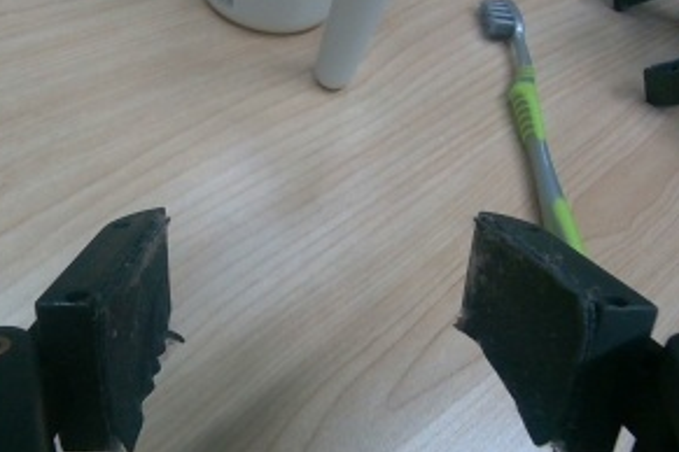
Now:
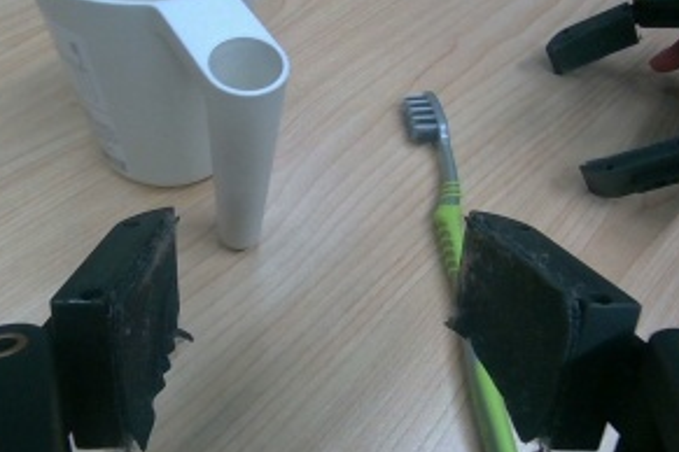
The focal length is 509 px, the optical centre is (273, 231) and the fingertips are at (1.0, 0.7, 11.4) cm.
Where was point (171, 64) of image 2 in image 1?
out of view
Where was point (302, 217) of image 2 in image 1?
[387, 77]
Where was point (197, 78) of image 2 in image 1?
out of view
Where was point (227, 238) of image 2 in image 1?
[323, 78]
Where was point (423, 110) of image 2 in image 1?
[501, 9]
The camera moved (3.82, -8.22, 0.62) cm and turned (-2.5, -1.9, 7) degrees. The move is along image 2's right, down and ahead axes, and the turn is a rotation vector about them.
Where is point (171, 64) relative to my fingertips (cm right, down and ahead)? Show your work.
Same point in image 1: out of view, so can't triangulate
Depth by eye ≈ 15.8 cm
Right of the camera = (x − centre x) × depth ÷ focal length = (171 − 273) × 15.8 ÷ 509 = -3.2 cm
Down from the camera = (y − centre y) × depth ÷ focal length = (64 − 231) × 15.8 ÷ 509 = -5.2 cm
From the fingertips = (right, down, depth) − fingertips = (-3.2, -5.2, 15.8) − (1.0, 0.7, 11.4) = (-4.2, -5.9, 4.4) cm
Between the fingers? no
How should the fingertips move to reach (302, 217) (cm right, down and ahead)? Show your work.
Same point in image 1: (387, 77)
Lens distortion: small
Without the rotation = (387, 77) rotated by (2.5, 1.9, -7) degrees = (385, 37)
Shift in y = 37 − 217 = -180 px
Pixels from centre = 37 − 231 = -194 px
Depth = (focal length × move down − pixels from centre × move ahead) ÷ shift = (509 × (-8.22) − (-194) × 0.62) ÷ (-180) = (-4183.98 − (-120.28)) ÷ (-180) = -4063.7 ÷ (-180) = 22.6 cm
Right of the camera = (x − centre x) × depth ÷ focal length = (302 − 273) × 22.6 ÷ 509 = 1.3 cm
Down from the camera = (y − centre y) × depth ÷ focal length = (217 − 231) × 22.6 ÷ 509 = -0.6 cm
From the fingertips = (right, down, depth) − fingertips = (1.3, -0.6, 22.6) − (1.0, 0.7, 11.4) = (0.3, -1.3, 11.2) cm
Between the fingers? no
